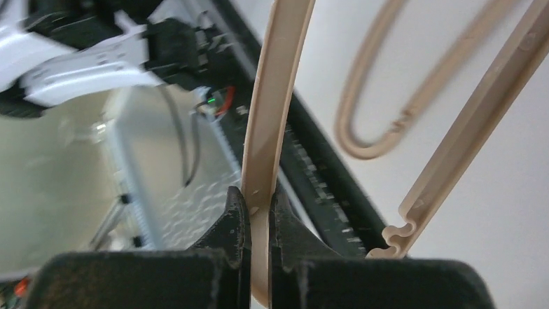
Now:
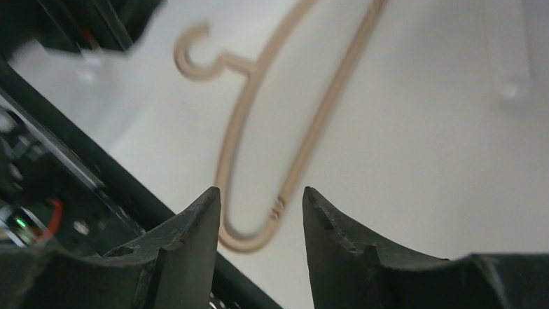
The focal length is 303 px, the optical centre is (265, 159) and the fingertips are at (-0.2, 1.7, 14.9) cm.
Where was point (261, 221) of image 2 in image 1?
[382, 132]
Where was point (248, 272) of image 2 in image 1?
[359, 177]
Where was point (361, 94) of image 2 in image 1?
out of view
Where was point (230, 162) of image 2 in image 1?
[365, 68]
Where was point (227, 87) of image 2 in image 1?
out of view
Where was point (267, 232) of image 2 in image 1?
[386, 144]
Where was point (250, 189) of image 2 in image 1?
[379, 98]
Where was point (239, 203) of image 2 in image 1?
[366, 111]
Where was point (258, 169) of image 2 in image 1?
[392, 78]
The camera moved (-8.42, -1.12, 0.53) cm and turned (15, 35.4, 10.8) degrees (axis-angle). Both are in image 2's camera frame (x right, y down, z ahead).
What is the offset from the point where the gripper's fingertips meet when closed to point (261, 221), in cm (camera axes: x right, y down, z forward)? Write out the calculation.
Same point in image 1: (382, 132)
Lens distortion: small
With the camera's turn undone = (382, 132) rotated by (-15, -35.4, -10.8) degrees = (189, 211)
Parallax in x = 189 - 261 = -72 px
Pixels from centre = 189 - 265 = -76 px
Depth = (focal length * move right - pixels from centre * move ahead) / parallax = (303 * (-8.42) - (-76) * 0.53) / (-72) = (-2551.26 - (-40.28)) / (-72) = -2510.98 / (-72) = 34.9 cm
Right of the camera = (x - centre x) * depth / focal length = (261 - 265) * 34.9 / 303 = -0.5 cm
Down from the camera = (y - centre y) * depth / focal length = (221 - 159) * 34.9 / 303 = 7.1 cm
Offset = (right, down, depth) - fingertips = (-0.5, 7.1, 34.9) - (-0.2, 1.7, 14.9) = (-0.3, 5.4, 20.0) cm
Between the fingers? no
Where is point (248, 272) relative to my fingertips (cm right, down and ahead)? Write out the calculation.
Same point in image 1: (359, 177)
Lens distortion: small
With the camera's turn undone = (359, 177) rotated by (-15, -35.4, -10.8) degrees = (176, 262)
Parallax in x = 176 - 248 = -72 px
Pixels from centre = 176 - 265 = -89 px
Depth = (focal length * move right - pixels from centre * move ahead) / parallax = (303 * (-8.42) - (-89) * 0.53) / (-72) = (-2551.26 - (-47.17)) / (-72) = -2504.09 / (-72) = 34.8 cm
Right of the camera = (x - centre x) * depth / focal length = (248 - 265) * 34.8 / 303 = -2.0 cm
Down from the camera = (y - centre y) * depth / focal length = (272 - 159) * 34.8 / 303 = 13.0 cm
Offset = (right, down, depth) - fingertips = (-2.0, 13.0, 34.8) - (-0.2, 1.7, 14.9) = (-1.8, 11.3, 19.9) cm
Between the fingers? no
